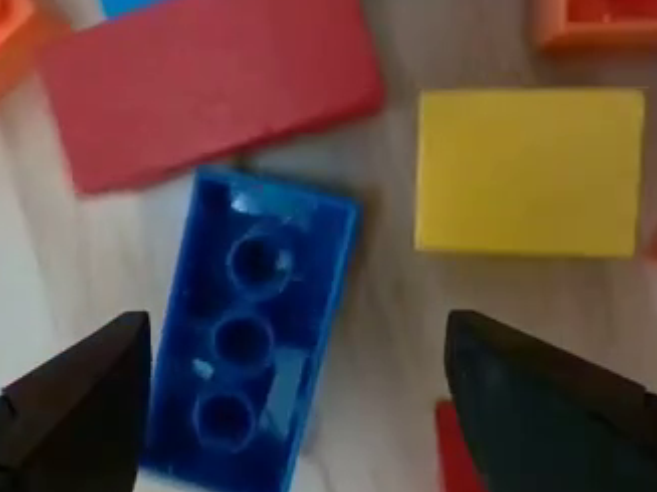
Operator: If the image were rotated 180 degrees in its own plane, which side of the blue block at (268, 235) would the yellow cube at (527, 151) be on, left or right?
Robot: Left.
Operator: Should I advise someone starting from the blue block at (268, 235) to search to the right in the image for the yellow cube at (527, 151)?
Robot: Yes.
